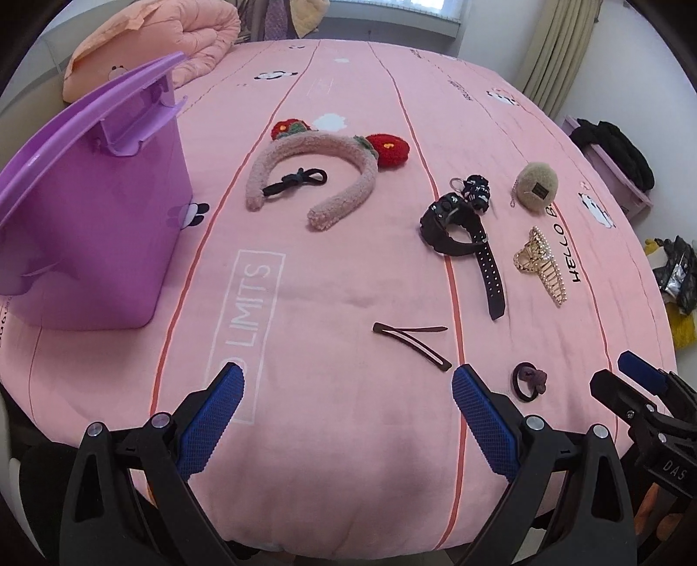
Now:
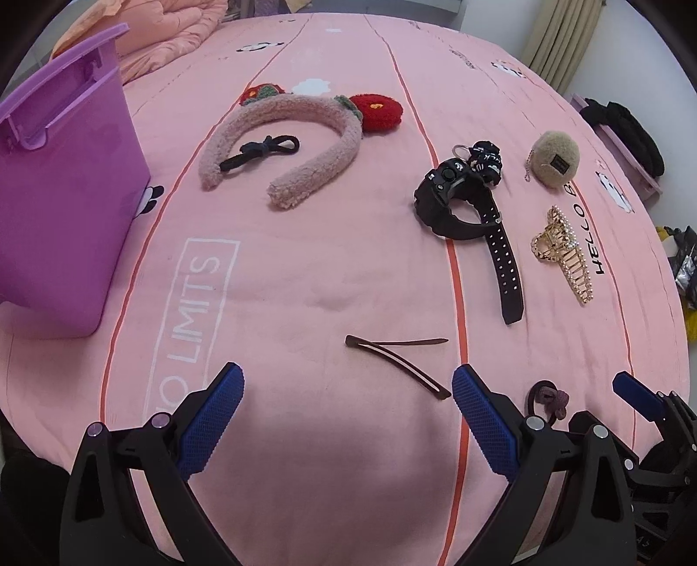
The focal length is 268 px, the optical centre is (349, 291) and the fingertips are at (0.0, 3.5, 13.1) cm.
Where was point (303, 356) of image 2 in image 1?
[340, 339]
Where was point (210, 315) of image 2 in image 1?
[264, 309]
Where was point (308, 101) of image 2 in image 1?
[331, 139]
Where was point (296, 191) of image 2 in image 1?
[330, 217]
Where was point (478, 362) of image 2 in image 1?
[472, 350]
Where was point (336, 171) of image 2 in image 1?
[359, 201]
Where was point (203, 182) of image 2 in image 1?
[250, 203]
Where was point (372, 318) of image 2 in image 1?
[391, 313]
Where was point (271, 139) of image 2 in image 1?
[303, 171]
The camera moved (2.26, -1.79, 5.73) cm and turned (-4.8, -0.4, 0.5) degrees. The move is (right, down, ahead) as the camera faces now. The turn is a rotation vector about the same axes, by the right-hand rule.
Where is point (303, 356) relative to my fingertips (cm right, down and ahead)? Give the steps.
Same point in image 1: (340, 339)
Lens distortion: small
With the camera's turn undone = (340, 339) rotated by (4.8, 0.4, -0.5) degrees = (342, 316)
Disparity in y = 316 - 356 = -40 px
Pixels from centre = 316 - 291 = 25 px
Depth = (focal length × move down - pixels from centre × move ahead) / disparity = (268 × (-1.79) - 25 × 5.73) / (-40) = (-479.72 - 143.25) / (-40) = -622.97 / (-40) = 15.6 cm
Right of the camera ≈ -2.8 cm
Down from the camera ≈ 3.9 cm
From the fingertips = (right, down, depth) - fingertips = (-2.8, 3.9, 15.6) - (0.0, 3.5, 13.1) = (-2.8, 0.4, 2.5) cm
Between the fingers? no
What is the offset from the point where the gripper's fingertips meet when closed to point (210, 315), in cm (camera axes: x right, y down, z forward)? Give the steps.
Same point in image 1: (264, 309)
Lens distortion: too large to triangulate
Depth by eye ≈ 15.9 cm
Right of the camera ≈ -9.1 cm
Down from the camera ≈ 1.5 cm
From the fingertips = (right, down, depth) - fingertips = (-9.1, 1.5, 15.9) - (0.0, 3.5, 13.1) = (-9.1, -2.0, 2.8) cm
Between the fingers? no
